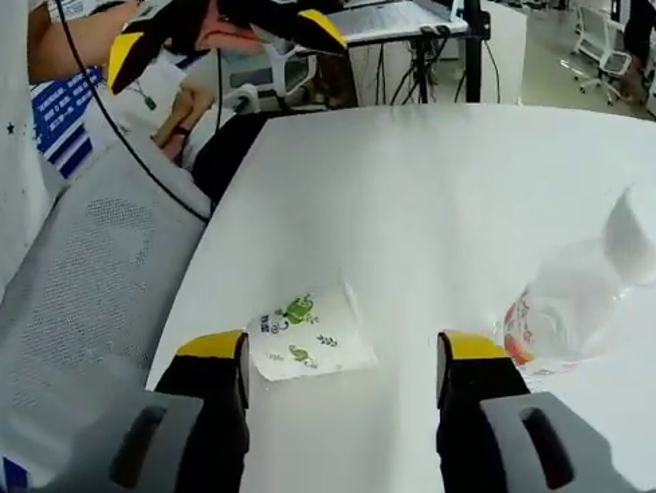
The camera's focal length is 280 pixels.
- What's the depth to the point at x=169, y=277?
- 12.1 in
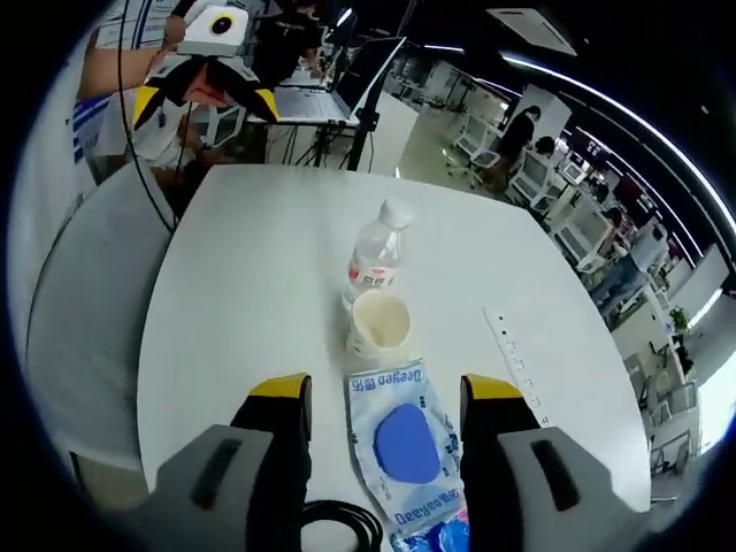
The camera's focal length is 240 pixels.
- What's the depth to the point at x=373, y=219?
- 20.2 in
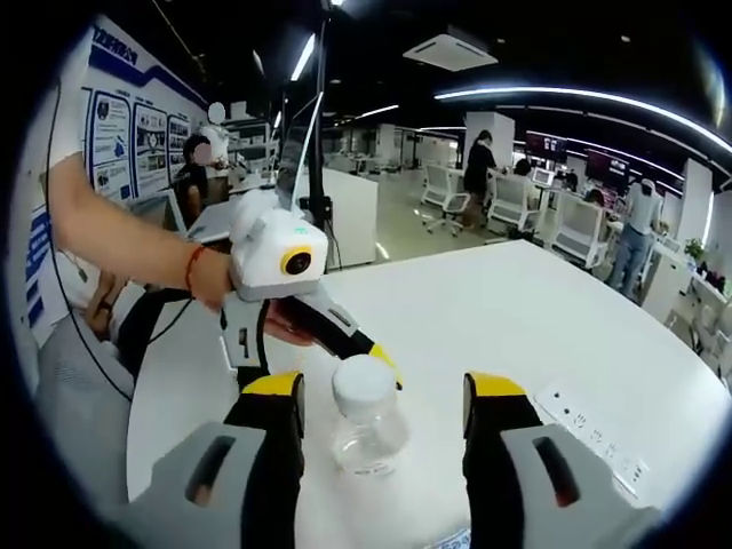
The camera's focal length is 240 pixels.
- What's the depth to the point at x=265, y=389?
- 3.3 in
